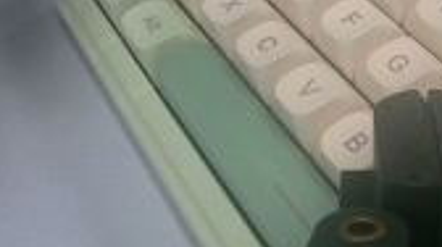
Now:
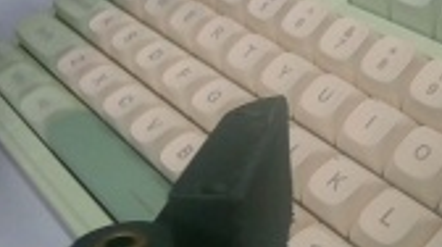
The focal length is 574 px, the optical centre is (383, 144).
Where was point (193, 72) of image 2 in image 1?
[364, 19]
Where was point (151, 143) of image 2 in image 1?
[306, 117]
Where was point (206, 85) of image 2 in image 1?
[386, 43]
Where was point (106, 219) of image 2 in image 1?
[234, 213]
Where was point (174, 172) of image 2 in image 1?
[341, 170]
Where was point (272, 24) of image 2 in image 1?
out of view
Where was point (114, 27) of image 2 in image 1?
out of view
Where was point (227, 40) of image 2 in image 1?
out of view
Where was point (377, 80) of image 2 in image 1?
out of view
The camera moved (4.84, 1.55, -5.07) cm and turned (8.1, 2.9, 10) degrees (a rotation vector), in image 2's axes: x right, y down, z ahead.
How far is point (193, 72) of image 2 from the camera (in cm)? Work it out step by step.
Same point in image 1: (364, 19)
Lens distortion: small
Without the rotation = (364, 19) rotated by (-8.1, -2.9, -10) degrees = (321, 109)
Disparity in x = 321 - 193 = 128 px
Pixels from centre = 321 - 383 = -62 px
Depth = (focal length · move right - pixels from centre · move ahead) / disparity = (574 · 4.84 - (-62) · (-5.07)) / 128 = (2778.16 - 314.34) / 128 = 2463.82 / 128 = 19.2 cm
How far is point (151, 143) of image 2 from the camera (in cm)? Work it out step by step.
Same point in image 1: (306, 117)
Lens distortion: small
Without the rotation = (306, 117) rotated by (-8.1, -2.9, -10) degrees = (279, 215)
Disparity in x = 279 - 151 = 128 px
Pixels from centre = 279 - 383 = -104 px
Depth = (focal length · move right - pixels from centre · move ahead) / disparity = (574 · 4.84 - (-104) · (-5.07)) / 128 = (2778.16 - 527.28) / 128 = 2250.88 / 128 = 17.6 cm
